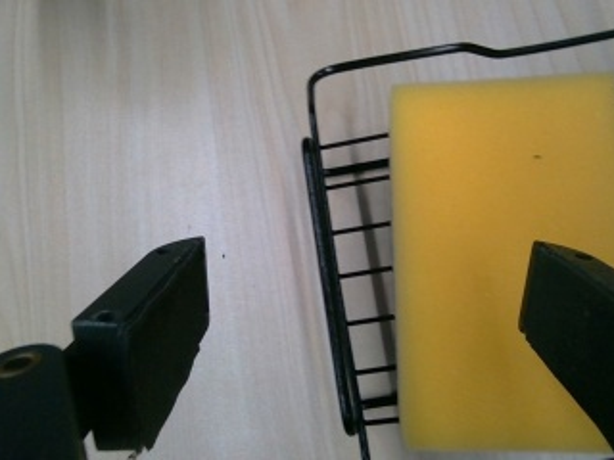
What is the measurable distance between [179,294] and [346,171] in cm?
13.5

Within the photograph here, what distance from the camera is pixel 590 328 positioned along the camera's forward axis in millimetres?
70

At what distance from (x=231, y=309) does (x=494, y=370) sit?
0.393 ft

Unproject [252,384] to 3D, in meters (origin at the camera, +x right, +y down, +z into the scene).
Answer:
(-0.024, 0.069, 0.188)

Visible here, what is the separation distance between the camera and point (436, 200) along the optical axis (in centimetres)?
12.5

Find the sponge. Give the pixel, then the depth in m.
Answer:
[511, 259], 0.119 m

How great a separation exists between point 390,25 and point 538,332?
179 millimetres

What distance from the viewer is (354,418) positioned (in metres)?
0.141

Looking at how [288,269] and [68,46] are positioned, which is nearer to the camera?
[288,269]

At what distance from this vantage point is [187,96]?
22.2 centimetres

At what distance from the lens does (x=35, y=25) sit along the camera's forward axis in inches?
9.73

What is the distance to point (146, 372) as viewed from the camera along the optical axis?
68 millimetres

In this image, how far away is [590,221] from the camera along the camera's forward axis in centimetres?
11.7

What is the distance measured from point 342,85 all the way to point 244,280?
10.9cm

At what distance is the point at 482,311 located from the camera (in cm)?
11.8

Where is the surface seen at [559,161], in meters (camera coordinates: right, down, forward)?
(0.076, -0.020, 0.121)

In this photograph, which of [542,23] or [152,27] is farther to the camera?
[152,27]

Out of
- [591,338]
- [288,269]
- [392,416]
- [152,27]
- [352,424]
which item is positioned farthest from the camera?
[152,27]
